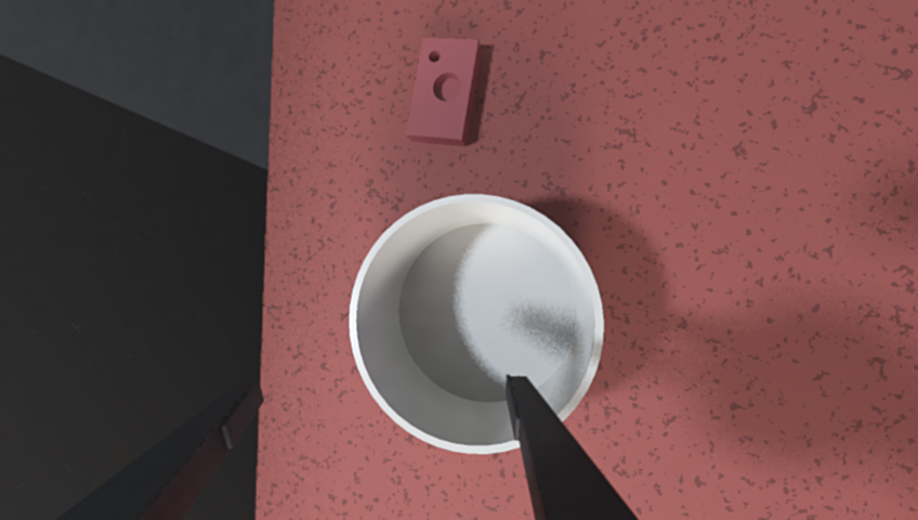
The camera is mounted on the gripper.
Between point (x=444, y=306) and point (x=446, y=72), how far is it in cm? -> 14.6
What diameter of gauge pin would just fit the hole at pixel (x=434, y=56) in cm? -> 0.8
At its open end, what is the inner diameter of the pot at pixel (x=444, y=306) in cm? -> 11.1
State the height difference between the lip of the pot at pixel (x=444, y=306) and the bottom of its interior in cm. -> 5.6
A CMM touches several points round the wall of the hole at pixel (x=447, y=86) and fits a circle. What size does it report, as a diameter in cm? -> 1.8
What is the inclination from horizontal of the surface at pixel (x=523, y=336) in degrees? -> 0
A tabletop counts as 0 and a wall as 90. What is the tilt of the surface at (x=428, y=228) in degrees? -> 89
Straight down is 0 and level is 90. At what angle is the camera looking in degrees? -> 12
